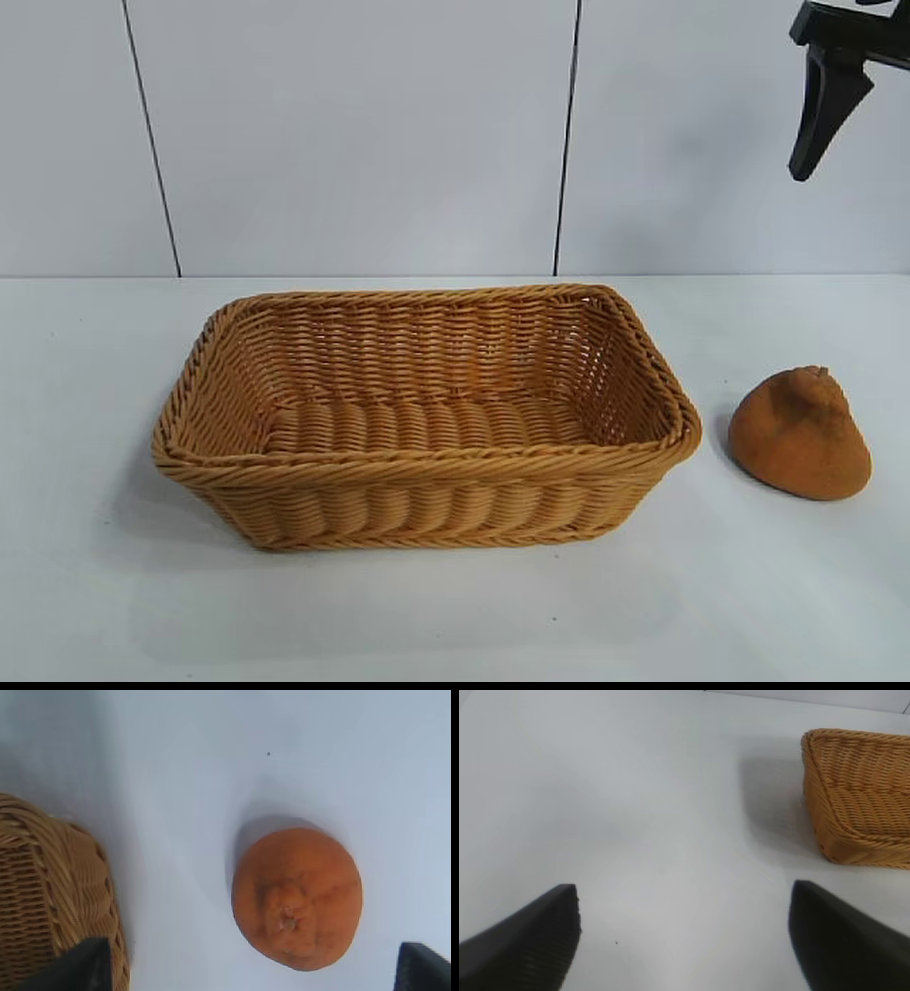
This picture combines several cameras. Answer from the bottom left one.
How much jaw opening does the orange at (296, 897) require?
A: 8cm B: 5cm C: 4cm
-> A: 8cm
